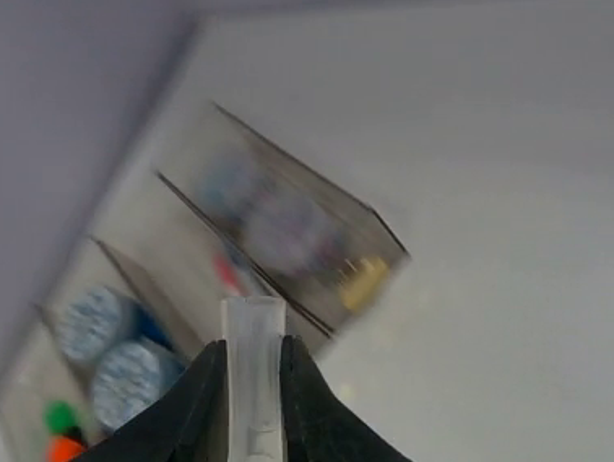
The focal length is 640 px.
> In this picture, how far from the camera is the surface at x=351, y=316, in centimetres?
45 centimetres.
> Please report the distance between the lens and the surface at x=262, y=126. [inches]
24 inches.
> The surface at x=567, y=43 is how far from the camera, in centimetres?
49 centimetres.
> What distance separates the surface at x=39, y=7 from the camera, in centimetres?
63 centimetres.
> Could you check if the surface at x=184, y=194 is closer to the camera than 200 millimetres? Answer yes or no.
No.
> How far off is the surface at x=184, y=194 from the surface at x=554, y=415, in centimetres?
33 centimetres.
